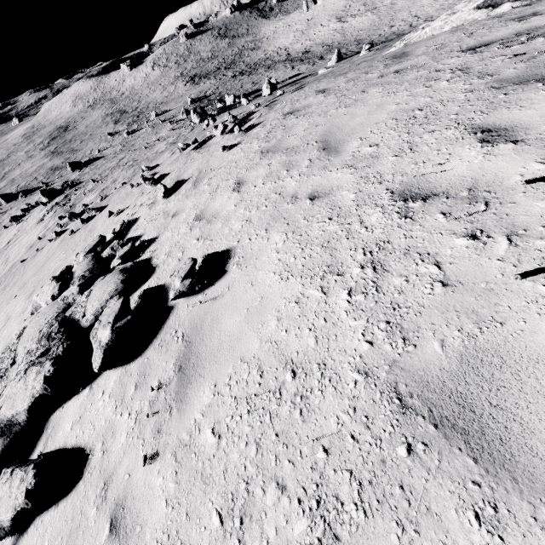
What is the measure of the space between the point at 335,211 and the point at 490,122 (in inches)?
76.4

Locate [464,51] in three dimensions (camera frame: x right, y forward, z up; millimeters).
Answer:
(3438, 4879, 3956)

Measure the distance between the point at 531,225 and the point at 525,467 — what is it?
168 centimetres

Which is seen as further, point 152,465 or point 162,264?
point 162,264

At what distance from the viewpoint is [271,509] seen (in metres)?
1.82

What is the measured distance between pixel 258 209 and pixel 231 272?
4.52 feet

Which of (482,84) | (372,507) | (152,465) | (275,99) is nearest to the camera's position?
(372,507)

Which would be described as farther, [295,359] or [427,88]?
[427,88]

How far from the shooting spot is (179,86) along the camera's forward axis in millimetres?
63844

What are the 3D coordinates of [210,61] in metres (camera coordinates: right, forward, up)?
(-16.24, 71.69, 55.45)

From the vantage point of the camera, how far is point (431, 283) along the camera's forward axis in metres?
2.22

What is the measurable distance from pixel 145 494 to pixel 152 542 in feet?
1.23

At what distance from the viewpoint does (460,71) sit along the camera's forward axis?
433 centimetres

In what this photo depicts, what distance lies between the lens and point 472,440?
152 cm

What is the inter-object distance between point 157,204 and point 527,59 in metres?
8.31

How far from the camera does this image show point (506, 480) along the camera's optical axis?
1.37 meters

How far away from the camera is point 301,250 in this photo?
3.37 metres

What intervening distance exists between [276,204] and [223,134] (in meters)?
7.30

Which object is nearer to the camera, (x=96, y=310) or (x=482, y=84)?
(x=482, y=84)

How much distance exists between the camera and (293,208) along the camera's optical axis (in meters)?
4.08

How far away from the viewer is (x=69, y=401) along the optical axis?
13.3ft

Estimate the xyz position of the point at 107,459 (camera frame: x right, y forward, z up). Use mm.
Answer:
(-1748, 2891, -1983)

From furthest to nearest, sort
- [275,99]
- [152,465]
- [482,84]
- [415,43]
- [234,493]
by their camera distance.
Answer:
[275,99] > [415,43] > [482,84] > [152,465] > [234,493]
